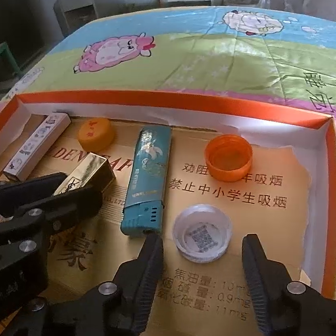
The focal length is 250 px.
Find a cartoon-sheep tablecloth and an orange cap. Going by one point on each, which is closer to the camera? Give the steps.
Cartoon-sheep tablecloth: pixel (249, 61), depth ≈ 24.0 cm
Orange cap: pixel (228, 157), depth ≈ 15.7 cm
Comparison: 15.7 < 24.0
Answer: orange cap
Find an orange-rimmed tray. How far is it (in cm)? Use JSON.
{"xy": [334, 182], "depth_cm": 11.9}
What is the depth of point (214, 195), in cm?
14.7
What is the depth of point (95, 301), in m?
0.07
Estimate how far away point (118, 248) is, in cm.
13.1
